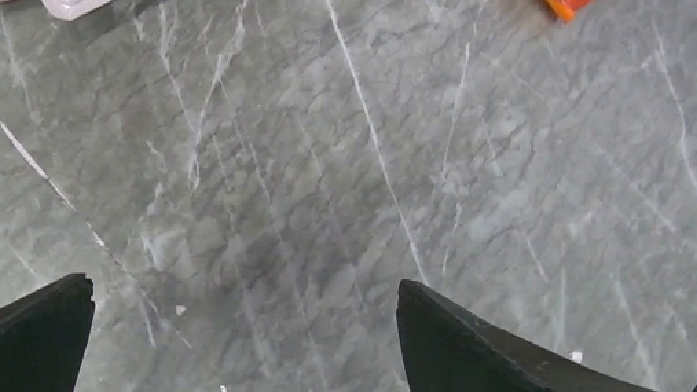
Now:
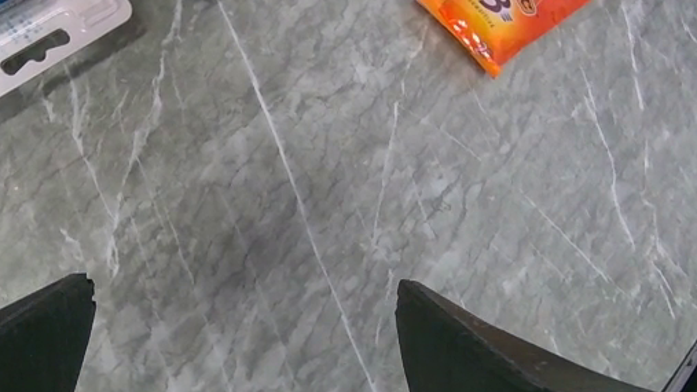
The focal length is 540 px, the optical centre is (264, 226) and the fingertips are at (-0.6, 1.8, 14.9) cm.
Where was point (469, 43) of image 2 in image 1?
out of view
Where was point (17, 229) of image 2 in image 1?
[105, 138]
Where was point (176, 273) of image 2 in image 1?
[253, 190]
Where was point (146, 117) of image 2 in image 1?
[229, 41]
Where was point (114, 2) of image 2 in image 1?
out of view
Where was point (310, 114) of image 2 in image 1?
[384, 49]
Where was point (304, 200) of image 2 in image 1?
[377, 129]
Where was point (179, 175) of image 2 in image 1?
[259, 98]
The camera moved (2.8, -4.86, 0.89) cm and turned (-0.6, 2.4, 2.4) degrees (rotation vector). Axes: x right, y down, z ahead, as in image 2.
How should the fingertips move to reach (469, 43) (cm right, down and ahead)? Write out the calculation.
In image 1: out of view, so can't triangulate
Estimated depth ~ 34.0 cm
Right of the camera = (x - centre x) * depth / focal length = (469 - 264) * 34.0 / 540 = 12.9 cm
Down from the camera = (y - centre y) * depth / focal length = (43 - 226) * 34.0 / 540 = -11.5 cm
From the fingertips = (right, down, depth) - fingertips = (12.9, -11.5, 34.0) - (-0.6, 1.8, 14.9) = (13.5, -13.3, 19.1) cm
Is that point where the fingertips would close? no
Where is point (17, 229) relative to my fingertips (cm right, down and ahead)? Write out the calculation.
In image 1: (105, 138)
Lens distortion: small
Without the rotation = (105, 138) rotated by (0.6, -2.4, -2.4) degrees = (76, 138)
Parallax in y = 138 - 229 = -91 px
Pixels from centre = 138 - 226 = -88 px
Depth = (focal length * move down - pixels from centre * move ahead) / parallax = (540 * (-4.86) - (-88) * 0.89) / (-91) = (-2624.4 - (-78.32)) / (-91) = -2546.08 / (-91) = 28.0 cm
Right of the camera = (x - centre x) * depth / focal length = (17 - 264) * 28.0 / 540 = -12.8 cm
Down from the camera = (y - centre y) * depth / focal length = (229 - 226) * 28.0 / 540 = 0.2 cm
From the fingertips = (right, down, depth) - fingertips = (-12.8, 0.2, 28.0) - (-0.6, 1.8, 14.9) = (-12.2, -1.6, 13.1) cm
Is that point where the fingertips would close? no
